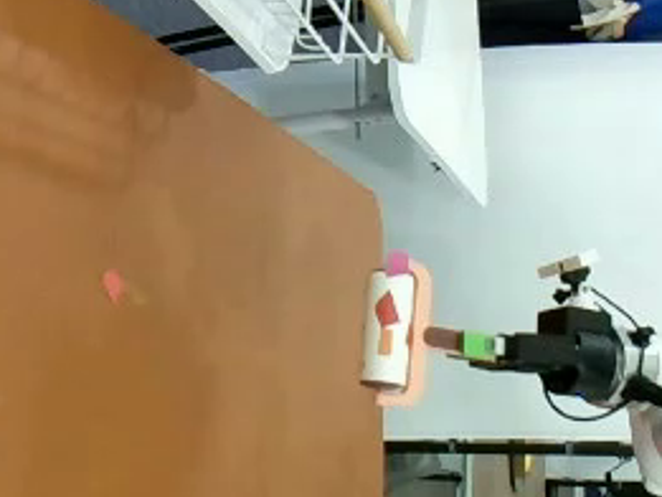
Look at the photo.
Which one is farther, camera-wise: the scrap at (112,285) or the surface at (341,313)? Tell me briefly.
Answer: The surface at (341,313) is the more distant one.
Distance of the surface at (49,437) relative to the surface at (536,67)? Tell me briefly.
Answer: Straight line: 1816 mm.
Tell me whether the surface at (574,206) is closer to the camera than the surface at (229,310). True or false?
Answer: False
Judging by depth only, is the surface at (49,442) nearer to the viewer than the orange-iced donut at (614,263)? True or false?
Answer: This photo doesn't show any orange-iced donut.
